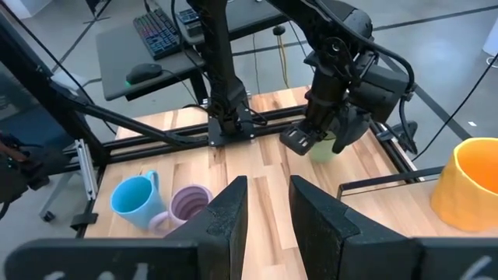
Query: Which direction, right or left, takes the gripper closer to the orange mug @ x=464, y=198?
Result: right
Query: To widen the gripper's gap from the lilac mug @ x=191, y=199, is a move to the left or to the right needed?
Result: right
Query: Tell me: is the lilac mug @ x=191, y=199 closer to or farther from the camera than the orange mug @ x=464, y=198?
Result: farther
